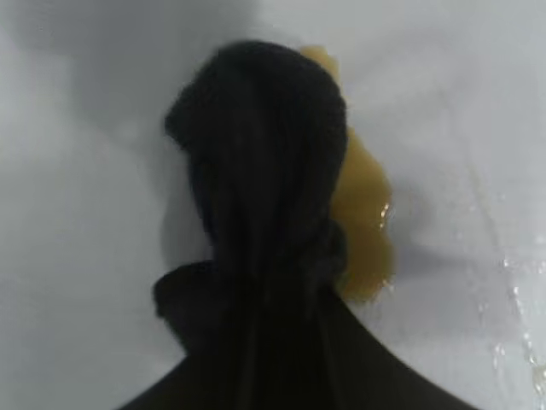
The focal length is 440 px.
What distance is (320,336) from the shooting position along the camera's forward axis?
8.6 centimetres

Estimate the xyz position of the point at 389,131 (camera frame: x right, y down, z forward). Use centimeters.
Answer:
(3.6, -2.0, 14.0)

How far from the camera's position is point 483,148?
135 mm

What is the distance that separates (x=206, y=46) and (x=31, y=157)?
3.06 inches

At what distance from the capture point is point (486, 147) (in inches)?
5.29

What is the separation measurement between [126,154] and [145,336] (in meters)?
0.065

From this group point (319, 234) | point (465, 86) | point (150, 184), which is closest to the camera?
point (319, 234)

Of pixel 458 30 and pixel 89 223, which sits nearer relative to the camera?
pixel 458 30

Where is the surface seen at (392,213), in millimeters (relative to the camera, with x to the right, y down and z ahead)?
(37, 6, 140)

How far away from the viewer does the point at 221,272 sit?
119 mm

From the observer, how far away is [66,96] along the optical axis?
16.1 cm

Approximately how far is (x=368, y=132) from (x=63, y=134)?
109 mm

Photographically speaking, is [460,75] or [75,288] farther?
[75,288]

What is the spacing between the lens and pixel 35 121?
0.535 feet

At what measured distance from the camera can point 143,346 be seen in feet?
0.517

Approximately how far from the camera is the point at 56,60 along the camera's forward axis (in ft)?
0.528

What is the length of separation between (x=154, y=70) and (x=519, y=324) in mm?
144

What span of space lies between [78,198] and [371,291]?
0.356 ft

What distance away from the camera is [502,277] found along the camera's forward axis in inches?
5.28

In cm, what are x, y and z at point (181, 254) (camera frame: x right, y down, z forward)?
(-3.3, 2.1, 15.4)

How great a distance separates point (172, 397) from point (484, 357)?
0.107m

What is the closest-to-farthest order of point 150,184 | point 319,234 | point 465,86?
point 319,234 < point 465,86 < point 150,184

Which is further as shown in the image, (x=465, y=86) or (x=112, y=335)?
(x=112, y=335)
